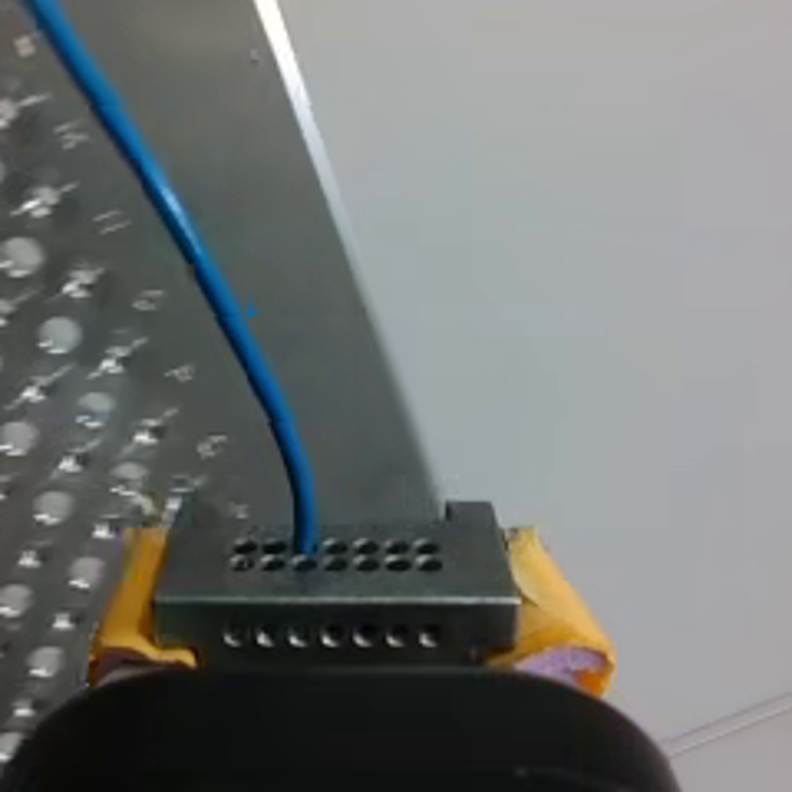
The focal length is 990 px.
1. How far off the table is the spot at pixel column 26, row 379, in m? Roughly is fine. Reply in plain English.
Its height is 0.00 m.
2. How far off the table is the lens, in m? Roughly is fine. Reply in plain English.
The camera is at 0.24 m.
